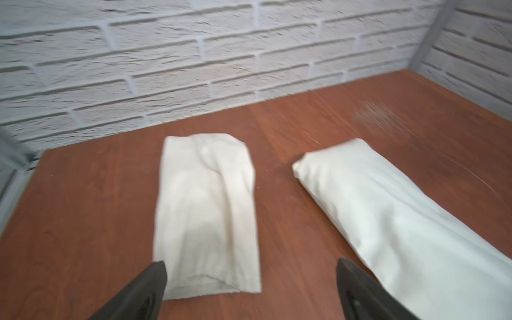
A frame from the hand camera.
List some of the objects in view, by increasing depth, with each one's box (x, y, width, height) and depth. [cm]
- white cloth: [293, 139, 219, 181]; 20.7 cm
- white cloth: [153, 134, 108, 165]; 23.9 cm

